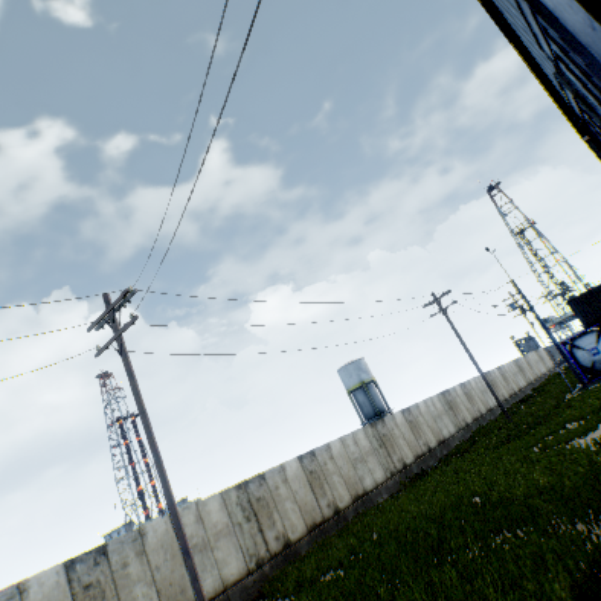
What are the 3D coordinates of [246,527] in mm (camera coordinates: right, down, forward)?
(-2089, 8443, 19261)

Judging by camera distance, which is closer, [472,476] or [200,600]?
[200,600]

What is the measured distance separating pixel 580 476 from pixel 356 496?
14.1 meters

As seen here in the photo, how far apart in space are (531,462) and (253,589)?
1048 cm

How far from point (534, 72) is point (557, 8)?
46.3 feet

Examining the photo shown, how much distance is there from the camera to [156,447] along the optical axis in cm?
1309

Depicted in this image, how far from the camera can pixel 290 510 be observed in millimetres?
21252

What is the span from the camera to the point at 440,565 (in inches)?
426

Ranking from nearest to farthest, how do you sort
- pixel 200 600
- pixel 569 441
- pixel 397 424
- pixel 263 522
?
1. pixel 200 600
2. pixel 569 441
3. pixel 263 522
4. pixel 397 424

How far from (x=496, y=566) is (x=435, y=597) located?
3.95 feet

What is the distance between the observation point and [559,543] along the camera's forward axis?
912 centimetres

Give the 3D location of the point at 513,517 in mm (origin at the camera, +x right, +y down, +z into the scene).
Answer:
(4945, 4998, 12052)

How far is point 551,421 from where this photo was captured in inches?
941

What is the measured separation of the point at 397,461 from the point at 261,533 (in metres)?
11.5

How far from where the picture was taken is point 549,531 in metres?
9.82

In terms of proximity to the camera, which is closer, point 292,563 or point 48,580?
point 48,580

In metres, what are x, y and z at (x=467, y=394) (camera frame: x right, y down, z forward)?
(13.56, 7.43, 41.11)

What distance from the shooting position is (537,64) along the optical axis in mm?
21309

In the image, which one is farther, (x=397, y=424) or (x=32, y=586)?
(x=397, y=424)

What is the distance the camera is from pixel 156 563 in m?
16.1

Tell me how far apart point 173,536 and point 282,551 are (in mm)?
4963

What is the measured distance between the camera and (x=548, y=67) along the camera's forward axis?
63.0ft

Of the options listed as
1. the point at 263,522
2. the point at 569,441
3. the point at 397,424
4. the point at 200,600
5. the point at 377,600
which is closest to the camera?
the point at 377,600
